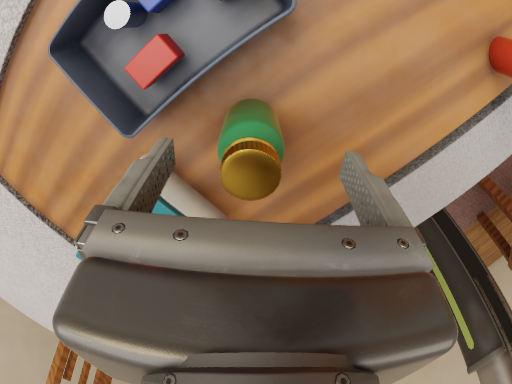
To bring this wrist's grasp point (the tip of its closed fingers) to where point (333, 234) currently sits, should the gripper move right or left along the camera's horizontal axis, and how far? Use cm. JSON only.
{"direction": "right", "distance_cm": 2.2}

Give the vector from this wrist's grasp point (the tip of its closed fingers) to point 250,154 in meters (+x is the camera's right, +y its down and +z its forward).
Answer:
(-0.005, 0.002, -0.020)

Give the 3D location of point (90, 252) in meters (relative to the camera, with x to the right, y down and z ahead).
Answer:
(-0.049, 0.018, 0.062)

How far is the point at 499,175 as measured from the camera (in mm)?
1099

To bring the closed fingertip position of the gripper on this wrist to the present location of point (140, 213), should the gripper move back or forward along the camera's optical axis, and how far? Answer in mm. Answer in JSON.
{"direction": "back", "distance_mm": 85}

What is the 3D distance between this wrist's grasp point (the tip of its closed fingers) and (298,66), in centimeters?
9.5

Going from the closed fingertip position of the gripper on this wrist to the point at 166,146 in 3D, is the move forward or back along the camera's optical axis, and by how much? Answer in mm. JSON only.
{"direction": "back", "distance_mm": 18}

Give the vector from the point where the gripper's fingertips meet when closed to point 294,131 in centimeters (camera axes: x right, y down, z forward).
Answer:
(3.4, -3.3, 6.8)

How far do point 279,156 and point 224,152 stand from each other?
0.038 metres

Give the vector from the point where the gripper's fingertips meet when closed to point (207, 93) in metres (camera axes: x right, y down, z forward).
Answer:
(-0.044, -0.063, 0.046)

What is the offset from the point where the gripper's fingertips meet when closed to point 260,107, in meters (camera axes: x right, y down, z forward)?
(0.001, -0.042, 0.028)

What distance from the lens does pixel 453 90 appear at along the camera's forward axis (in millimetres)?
196

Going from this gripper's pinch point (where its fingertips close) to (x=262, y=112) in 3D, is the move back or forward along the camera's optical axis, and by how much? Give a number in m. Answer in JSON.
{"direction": "forward", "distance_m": 0.019}

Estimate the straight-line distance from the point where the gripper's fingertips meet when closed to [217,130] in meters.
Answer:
0.084

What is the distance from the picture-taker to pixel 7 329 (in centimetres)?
133.7

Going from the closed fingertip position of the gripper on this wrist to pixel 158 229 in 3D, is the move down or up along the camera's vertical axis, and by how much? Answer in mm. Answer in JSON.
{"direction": "down", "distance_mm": 34}

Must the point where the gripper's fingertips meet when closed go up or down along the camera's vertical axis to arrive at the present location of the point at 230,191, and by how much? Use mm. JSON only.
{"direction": "down", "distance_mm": 23}

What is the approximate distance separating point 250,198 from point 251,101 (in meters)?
0.088

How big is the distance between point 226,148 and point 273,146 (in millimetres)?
31

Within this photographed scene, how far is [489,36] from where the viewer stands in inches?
6.03
